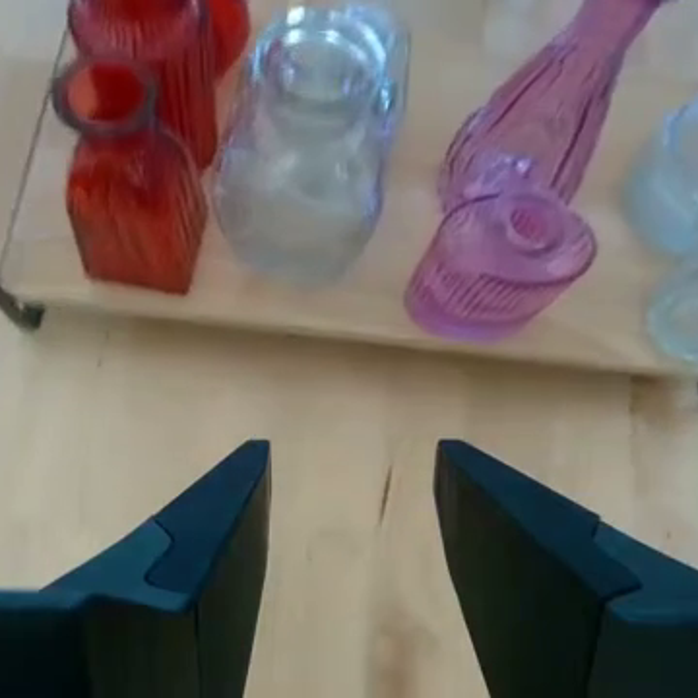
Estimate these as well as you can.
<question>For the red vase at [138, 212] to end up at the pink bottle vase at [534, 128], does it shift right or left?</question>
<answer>Right.</answer>
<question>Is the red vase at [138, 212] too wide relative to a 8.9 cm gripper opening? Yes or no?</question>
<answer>No.</answer>
